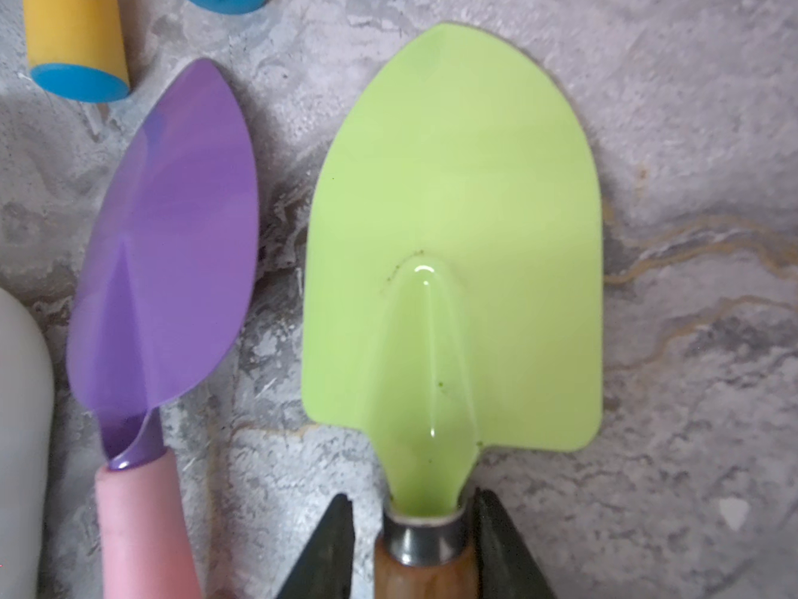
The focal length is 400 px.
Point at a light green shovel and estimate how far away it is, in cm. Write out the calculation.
Location: (454, 324)
Edge pixels: (304, 337), (600, 337)
Size in the image = 600 - 304 = 296 px
Real size ≈ 6.8 cm
Depth = focal length × real size / size in the image = 400 × 6.8 / 296 = 9.2 cm
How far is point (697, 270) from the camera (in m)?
0.085
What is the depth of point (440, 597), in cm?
7.6
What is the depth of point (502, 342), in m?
0.085
